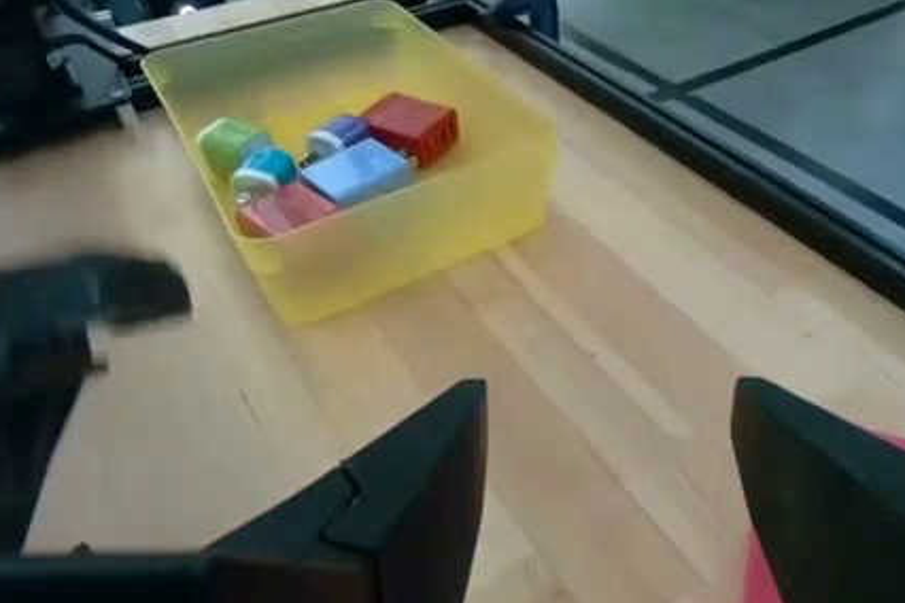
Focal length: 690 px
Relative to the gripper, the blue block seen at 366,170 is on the left.
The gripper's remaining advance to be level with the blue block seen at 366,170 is 0.328 m.
